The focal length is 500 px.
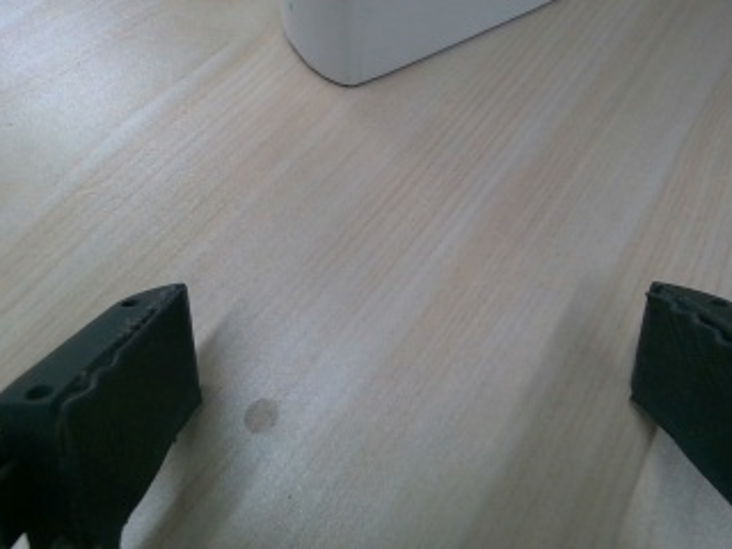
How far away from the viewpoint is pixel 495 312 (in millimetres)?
106

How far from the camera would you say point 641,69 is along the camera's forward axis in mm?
141

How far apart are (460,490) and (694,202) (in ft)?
0.292

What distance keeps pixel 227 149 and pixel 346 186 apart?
33mm

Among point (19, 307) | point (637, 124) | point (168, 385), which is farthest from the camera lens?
point (637, 124)

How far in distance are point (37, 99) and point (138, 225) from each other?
5.5cm

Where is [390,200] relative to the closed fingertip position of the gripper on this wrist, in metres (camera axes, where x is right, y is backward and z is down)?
(-0.004, -0.006, -0.025)

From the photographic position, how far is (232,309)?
10.6cm

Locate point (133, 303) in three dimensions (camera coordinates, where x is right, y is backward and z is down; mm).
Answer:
(-38, -80, 5)

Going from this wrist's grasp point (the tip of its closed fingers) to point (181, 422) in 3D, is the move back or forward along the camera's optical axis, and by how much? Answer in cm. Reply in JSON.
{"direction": "back", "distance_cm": 2.7}

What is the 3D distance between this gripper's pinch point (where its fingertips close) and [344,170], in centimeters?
3.8

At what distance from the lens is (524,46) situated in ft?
0.478

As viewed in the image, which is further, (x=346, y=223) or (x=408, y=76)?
(x=408, y=76)

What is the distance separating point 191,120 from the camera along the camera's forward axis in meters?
0.131

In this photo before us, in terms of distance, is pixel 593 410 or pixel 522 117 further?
pixel 522 117

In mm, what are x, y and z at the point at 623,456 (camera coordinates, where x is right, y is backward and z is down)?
(48, -92, 34)

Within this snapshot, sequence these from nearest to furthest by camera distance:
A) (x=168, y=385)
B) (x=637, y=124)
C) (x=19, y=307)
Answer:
(x=168, y=385), (x=19, y=307), (x=637, y=124)

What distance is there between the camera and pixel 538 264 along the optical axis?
111 millimetres

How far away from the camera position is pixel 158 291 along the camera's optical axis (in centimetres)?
8.3

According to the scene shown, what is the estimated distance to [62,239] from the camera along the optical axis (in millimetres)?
114

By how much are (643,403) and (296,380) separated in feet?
0.208

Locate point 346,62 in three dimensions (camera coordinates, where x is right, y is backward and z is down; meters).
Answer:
(-0.005, -0.130, -0.056)

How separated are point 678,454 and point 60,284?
0.427ft

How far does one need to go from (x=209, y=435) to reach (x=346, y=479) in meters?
0.027

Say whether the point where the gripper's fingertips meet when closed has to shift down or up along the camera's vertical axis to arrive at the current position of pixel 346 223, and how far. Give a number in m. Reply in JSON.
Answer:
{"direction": "up", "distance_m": 0.020}

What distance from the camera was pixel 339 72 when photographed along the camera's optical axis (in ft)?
0.439

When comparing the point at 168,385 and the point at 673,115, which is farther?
the point at 673,115
